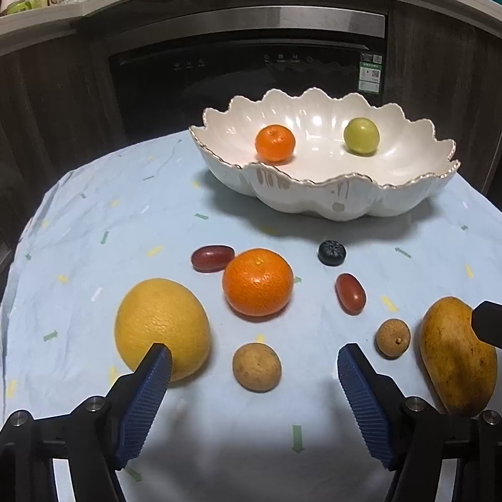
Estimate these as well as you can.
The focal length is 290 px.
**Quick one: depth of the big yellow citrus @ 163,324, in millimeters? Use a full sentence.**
Measured from the camera, the big yellow citrus @ 163,324 is 131 mm away.

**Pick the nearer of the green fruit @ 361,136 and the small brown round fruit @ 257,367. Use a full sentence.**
Of the green fruit @ 361,136 and the small brown round fruit @ 257,367, the lower depth value goes to the small brown round fruit.

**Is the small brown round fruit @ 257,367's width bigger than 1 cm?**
yes

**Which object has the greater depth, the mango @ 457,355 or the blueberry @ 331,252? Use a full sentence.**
In this photo, of the mango @ 457,355 and the blueberry @ 331,252, the more distant one is the blueberry.

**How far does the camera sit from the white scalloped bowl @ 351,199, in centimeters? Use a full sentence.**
The range from the camera to the white scalloped bowl @ 351,199 is 18.9 cm.

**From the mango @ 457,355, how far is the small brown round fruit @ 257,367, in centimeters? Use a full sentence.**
Taking depth into account, the mango @ 457,355 and the small brown round fruit @ 257,367 are 11.2 cm apart.

